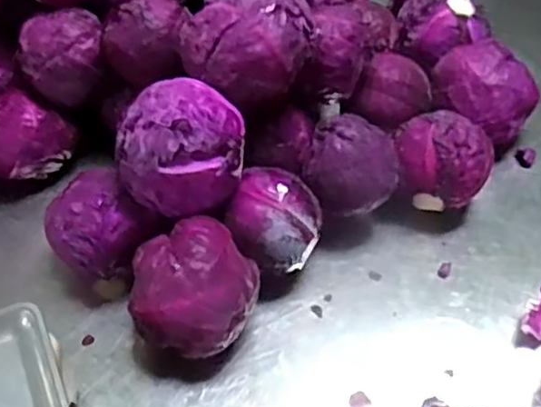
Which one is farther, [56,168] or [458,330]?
[56,168]

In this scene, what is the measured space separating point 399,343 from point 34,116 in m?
0.44

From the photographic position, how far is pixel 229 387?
589 mm

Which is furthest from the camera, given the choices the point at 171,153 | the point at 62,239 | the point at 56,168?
the point at 56,168

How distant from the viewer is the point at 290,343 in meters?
0.62

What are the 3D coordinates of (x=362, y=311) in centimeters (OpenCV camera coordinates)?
(8.7, 10.2, 64.0)

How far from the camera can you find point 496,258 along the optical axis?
0.68 m

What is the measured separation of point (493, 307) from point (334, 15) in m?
0.32

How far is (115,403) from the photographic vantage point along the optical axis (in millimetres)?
577

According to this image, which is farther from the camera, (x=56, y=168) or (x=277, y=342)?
(x=56, y=168)

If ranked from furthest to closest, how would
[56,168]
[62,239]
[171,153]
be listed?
1. [56,168]
2. [62,239]
3. [171,153]

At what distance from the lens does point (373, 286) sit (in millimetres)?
660

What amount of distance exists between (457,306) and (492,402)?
98mm

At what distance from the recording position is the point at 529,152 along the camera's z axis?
0.78m

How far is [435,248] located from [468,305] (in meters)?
0.07

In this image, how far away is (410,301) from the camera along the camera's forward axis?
64.3 cm

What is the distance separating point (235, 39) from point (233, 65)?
2.3cm

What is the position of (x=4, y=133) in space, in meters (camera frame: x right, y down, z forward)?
(-0.279, -0.074, 0.698)

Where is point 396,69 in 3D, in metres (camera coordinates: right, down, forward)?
(0.134, -0.143, 0.724)

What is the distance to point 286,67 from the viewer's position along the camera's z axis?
1.969 ft

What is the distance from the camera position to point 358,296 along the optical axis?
653 millimetres

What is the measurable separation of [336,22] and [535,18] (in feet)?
1.41

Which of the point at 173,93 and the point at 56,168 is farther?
the point at 56,168
